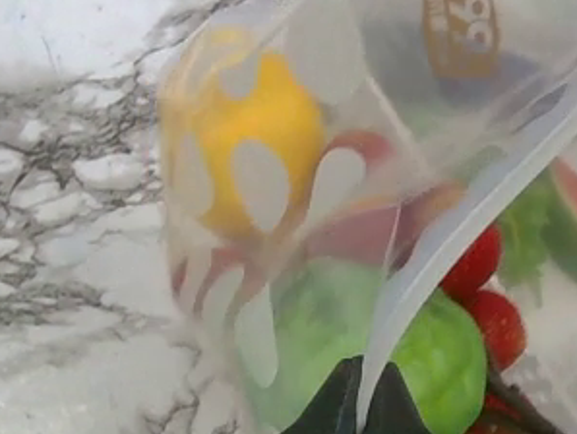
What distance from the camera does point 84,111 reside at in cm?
47.7

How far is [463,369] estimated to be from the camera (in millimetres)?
148

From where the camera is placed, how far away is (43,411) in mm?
417

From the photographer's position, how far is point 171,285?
1.480 feet

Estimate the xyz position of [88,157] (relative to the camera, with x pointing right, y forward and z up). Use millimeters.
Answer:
(-115, 467, 33)

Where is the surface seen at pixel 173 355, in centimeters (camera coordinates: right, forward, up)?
(-6.4, 43.8, -7.9)

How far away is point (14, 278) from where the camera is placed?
0.44m

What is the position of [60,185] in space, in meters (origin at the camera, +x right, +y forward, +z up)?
(-0.128, 0.459, 0.017)

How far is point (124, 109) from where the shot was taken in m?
0.48

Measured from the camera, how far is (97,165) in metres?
0.47

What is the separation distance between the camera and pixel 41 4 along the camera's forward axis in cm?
49.4

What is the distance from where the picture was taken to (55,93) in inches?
18.76
